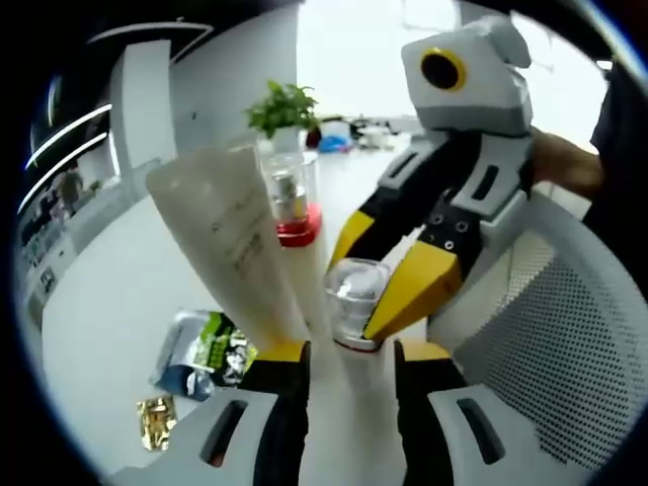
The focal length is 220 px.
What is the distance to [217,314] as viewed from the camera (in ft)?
0.70

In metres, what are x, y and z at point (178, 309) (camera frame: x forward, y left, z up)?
(0.217, 0.222, -0.080)

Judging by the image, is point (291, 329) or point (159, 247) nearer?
point (291, 329)

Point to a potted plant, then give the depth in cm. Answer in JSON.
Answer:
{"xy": [285, 106], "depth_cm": 76.7}

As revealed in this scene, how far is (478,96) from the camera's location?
7.2 cm

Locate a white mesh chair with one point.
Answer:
[562, 334]

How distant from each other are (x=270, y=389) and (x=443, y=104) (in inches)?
6.32

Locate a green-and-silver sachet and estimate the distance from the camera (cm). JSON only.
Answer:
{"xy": [206, 352], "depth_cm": 17.2}

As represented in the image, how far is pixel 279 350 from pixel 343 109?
7.665 ft

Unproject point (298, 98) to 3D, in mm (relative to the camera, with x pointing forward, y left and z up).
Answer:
(761, 202, 662)

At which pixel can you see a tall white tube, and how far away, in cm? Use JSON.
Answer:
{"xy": [229, 229], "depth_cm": 7.0}

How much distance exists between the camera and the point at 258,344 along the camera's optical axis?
0.10 metres

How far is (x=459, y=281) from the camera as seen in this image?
0.258 feet

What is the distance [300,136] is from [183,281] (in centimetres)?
86.0

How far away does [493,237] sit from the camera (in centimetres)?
7.2

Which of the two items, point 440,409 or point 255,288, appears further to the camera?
point 255,288

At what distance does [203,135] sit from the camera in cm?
218.2

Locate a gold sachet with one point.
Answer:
[157, 420]

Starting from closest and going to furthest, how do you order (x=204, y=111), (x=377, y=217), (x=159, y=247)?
1. (x=377, y=217)
2. (x=159, y=247)
3. (x=204, y=111)

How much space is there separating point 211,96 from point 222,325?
10.066ft

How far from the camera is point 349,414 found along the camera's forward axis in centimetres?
13.8

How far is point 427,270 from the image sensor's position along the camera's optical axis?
0.08 m
